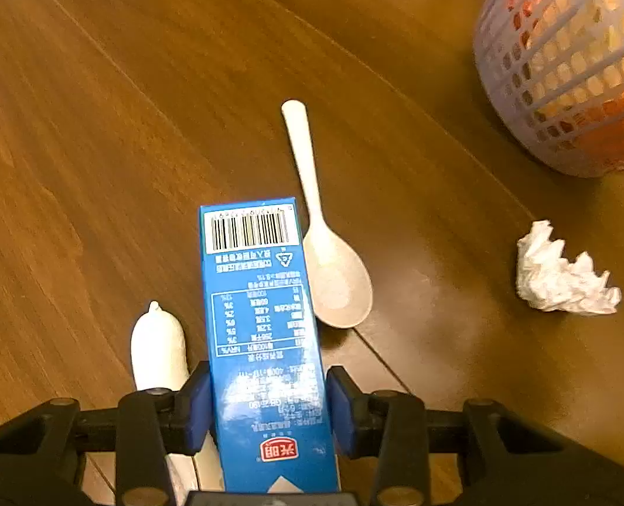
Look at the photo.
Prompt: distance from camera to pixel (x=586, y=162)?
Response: about 23.4cm

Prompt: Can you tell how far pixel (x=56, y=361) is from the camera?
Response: about 18.6cm

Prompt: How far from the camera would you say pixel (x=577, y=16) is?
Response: about 16.1cm

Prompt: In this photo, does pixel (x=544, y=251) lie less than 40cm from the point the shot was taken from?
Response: yes

